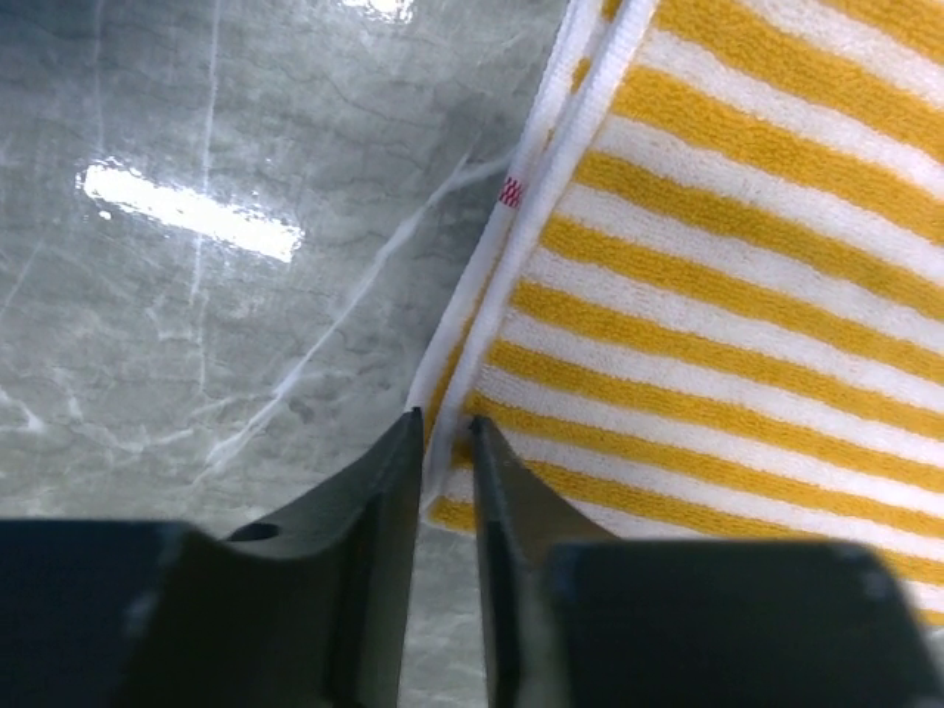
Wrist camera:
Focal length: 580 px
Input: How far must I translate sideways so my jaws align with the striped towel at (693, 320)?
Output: 6.6 cm to the right
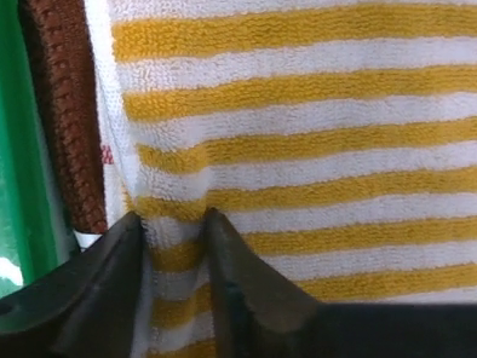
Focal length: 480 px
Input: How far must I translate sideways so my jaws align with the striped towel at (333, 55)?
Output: 4.7 cm to the right
